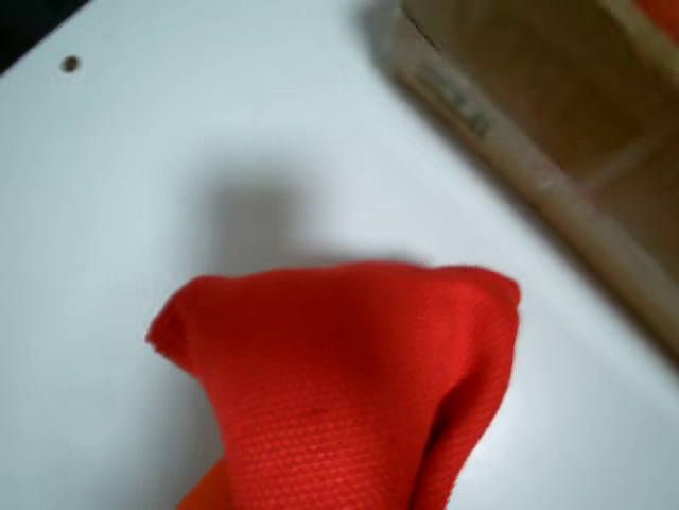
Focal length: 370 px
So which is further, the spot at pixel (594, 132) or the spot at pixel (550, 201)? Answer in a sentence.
The spot at pixel (550, 201) is deeper.
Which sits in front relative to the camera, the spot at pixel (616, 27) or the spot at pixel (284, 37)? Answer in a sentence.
The spot at pixel (616, 27) is closer to the camera.
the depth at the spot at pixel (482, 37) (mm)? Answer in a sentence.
I'd estimate 91 mm.
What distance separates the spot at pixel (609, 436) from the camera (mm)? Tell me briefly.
Around 126 mm.
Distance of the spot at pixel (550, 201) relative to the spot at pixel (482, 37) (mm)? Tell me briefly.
~55 mm
